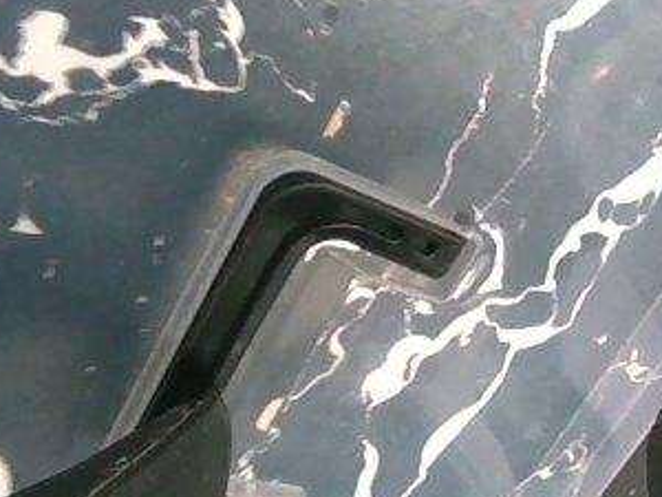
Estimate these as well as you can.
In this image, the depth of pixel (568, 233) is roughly 19.4 cm.
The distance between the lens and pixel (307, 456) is 20.1 cm.
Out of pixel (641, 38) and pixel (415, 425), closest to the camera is pixel (641, 38).
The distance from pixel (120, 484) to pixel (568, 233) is 12.4 cm.
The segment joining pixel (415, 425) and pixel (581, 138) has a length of 7.9 cm.
